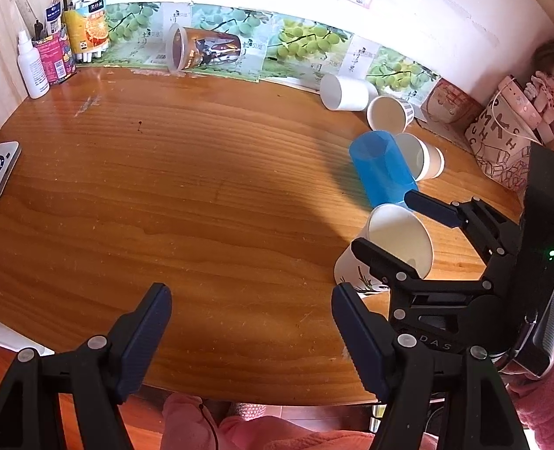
Depth-wise, which is further back, the spot at [183, 31] or the spot at [259, 358]? Reply in plain English.
=> The spot at [183, 31] is more distant.
Give the depth of the spot at [427, 254] relative to the camera. Reply in plain English.
=> I'd estimate 21.3cm.
Is the spot at [57, 335] more distant from the camera than 8cm? (Y/N)
=> Y
Is the spot at [277, 305] out past 20cm from the camera? (Y/N)
=> Y
